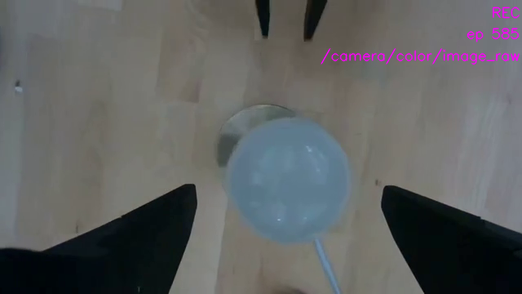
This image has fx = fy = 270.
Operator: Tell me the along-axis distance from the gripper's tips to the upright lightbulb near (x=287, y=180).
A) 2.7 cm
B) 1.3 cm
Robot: B
